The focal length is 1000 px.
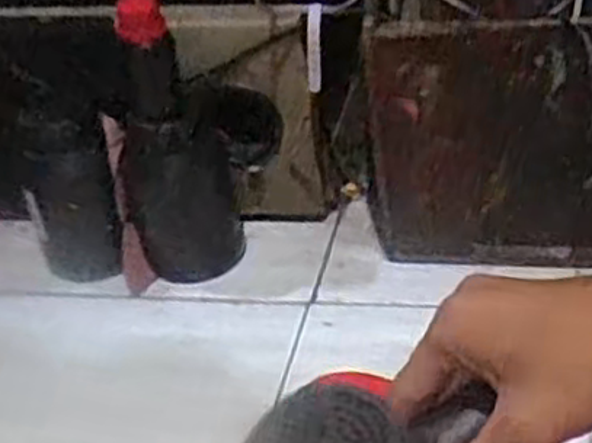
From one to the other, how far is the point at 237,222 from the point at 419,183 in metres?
0.20

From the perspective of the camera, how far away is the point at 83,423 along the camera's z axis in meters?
0.81

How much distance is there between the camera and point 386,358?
83.1 centimetres

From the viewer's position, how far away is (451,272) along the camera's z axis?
91.9 cm

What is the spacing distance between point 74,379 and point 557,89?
47.7 cm

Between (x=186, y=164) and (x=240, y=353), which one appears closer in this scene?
(x=240, y=353)

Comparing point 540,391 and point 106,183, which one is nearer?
point 540,391

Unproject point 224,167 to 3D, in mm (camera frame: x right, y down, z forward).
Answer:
(-67, -51, 966)

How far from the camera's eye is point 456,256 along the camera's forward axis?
3.018 feet

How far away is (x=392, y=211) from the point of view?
2.948ft

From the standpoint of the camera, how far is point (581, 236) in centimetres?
90.1

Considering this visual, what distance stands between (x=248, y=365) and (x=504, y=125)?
29.7 cm

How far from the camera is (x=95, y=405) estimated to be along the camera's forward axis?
82.9cm

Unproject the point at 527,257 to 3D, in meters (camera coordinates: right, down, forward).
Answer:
(0.217, 0.034, 0.919)

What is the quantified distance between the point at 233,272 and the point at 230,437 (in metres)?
0.21

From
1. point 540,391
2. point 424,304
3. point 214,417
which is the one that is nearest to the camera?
point 540,391

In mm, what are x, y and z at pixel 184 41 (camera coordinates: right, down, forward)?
(-99, -161, 909)

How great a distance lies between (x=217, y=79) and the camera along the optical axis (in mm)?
929

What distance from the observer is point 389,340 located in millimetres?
847

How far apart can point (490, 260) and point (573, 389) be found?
53.3 cm

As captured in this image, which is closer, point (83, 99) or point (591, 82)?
point (591, 82)

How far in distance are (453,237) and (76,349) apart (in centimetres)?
35.1

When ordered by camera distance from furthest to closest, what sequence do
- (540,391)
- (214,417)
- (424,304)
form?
(424,304) → (214,417) → (540,391)
